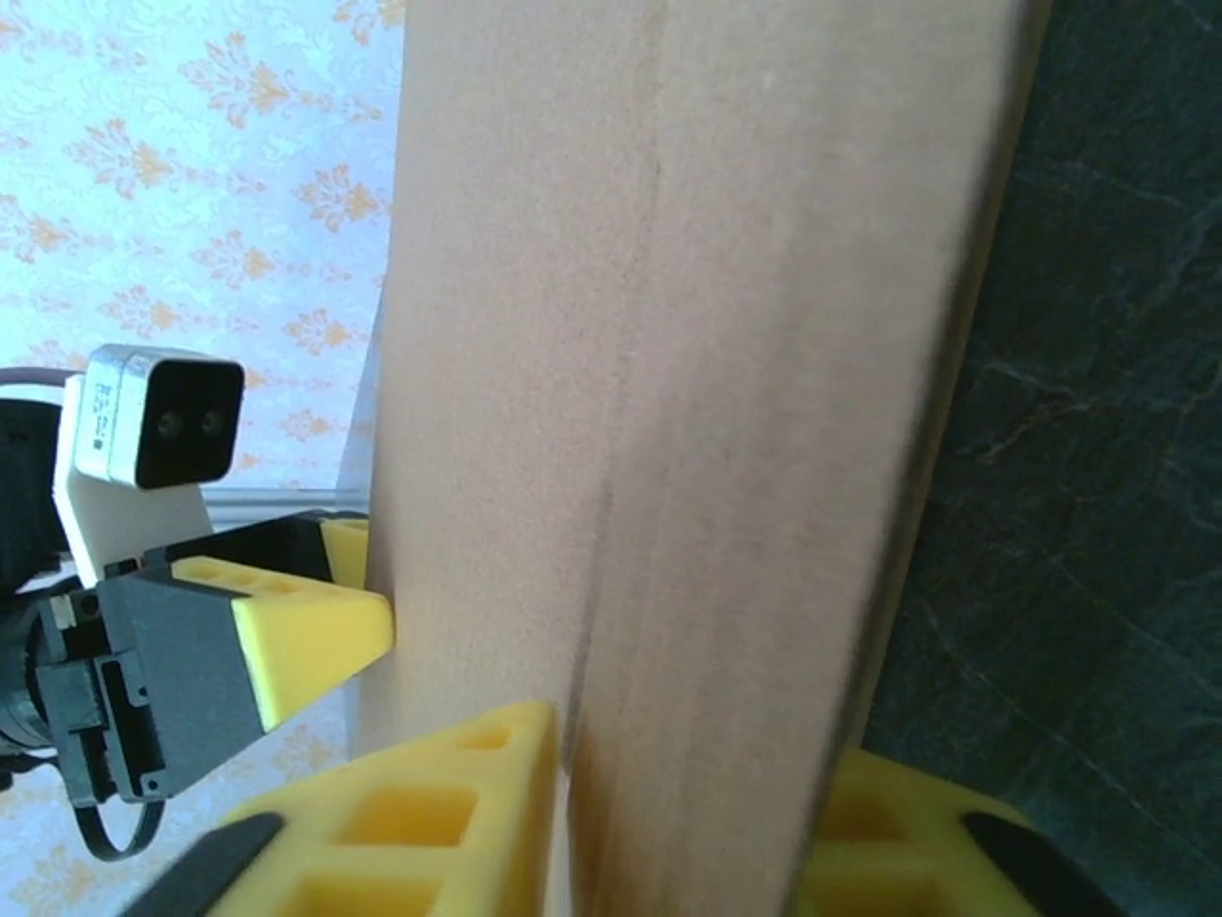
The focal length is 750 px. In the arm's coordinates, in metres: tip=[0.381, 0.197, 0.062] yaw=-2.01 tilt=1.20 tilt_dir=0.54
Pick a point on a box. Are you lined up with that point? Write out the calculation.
Box: pixel (726, 287)
Spot straight below the gripper: (621, 733)
Offset right in the picture ≈ 0.034 m
Offset up in the picture ≈ 0.047 m
Picture right, in the arm's axes = (cos(yaw), sin(yaw)) = (cos(-2.01), sin(-2.01)) = (-0.425, -0.905)
Picture up, in the arm's axes = (-sin(yaw), cos(yaw)) = (0.905, -0.425)
Move = offset right × picture right + offset up × picture up = 0.034 × (-0.425, -0.905) + 0.047 × (0.905, -0.425) = (0.028, -0.051) m
New position = tip + move = (0.381, 0.197) + (0.028, -0.051) = (0.409, 0.146) m
Distance to move = √(0.028² + (-0.051)²) = 0.058 m
Lined up (within 0.02 m)? 0.058 ≥ 0.02, so no
